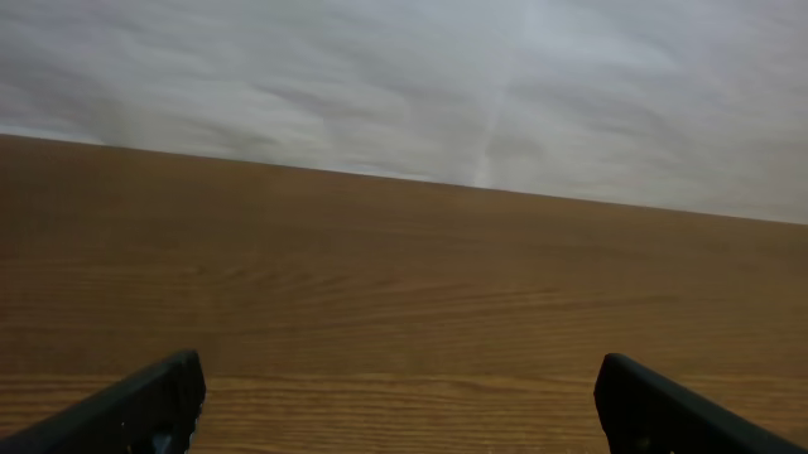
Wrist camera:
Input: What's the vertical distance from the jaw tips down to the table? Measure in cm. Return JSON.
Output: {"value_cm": 17.6}
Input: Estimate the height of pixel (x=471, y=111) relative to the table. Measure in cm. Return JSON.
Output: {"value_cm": 12.0}
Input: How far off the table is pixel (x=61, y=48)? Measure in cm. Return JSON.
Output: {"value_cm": 12.3}
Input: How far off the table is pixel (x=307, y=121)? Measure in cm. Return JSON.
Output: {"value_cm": 7.1}
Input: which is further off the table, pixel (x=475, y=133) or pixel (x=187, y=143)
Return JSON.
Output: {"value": "pixel (x=475, y=133)"}
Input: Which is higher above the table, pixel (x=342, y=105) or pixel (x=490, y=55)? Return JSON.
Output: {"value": "pixel (x=490, y=55)"}
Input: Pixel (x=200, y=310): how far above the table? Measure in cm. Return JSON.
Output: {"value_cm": 0.0}
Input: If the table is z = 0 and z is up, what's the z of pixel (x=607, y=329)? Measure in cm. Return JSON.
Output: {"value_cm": 0.0}
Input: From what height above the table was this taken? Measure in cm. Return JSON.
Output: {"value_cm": 25.4}
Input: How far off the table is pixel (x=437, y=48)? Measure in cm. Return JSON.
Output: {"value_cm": 19.7}
